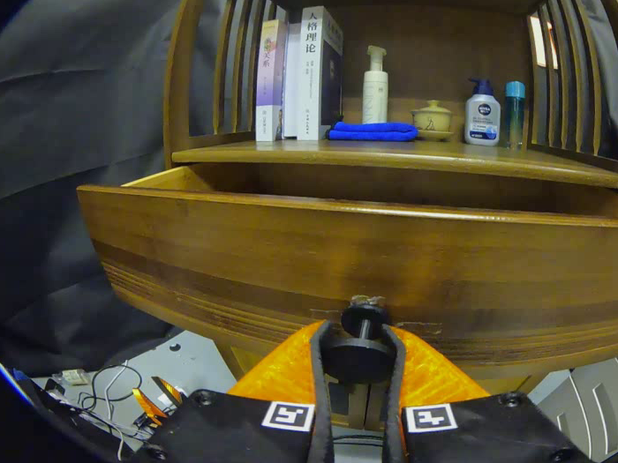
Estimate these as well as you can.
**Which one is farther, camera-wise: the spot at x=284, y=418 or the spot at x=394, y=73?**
spot at x=394, y=73

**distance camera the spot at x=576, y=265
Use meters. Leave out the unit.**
0.098

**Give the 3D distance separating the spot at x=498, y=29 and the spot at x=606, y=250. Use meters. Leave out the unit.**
0.602

